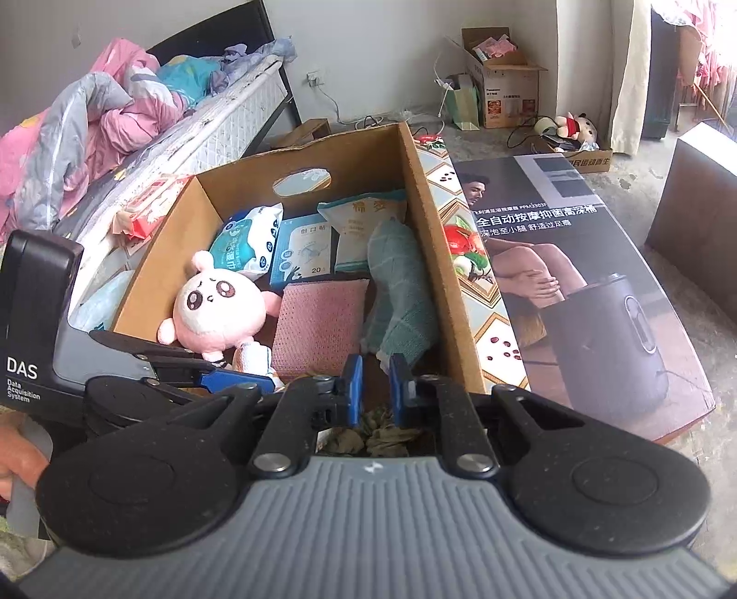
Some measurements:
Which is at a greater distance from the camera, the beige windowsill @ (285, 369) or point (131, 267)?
Can't see any beige windowsill
Find a large printed carton. Give the pixel, then the depth in millimeters.
(576, 286), 381 millimetres
Give a pixel on a crumpled green patterned cloth, and its distance along the optical axis in millimeters.
(383, 433), 236 millimetres
Camera-to-point (460, 84) range?
Around 1530 millimetres
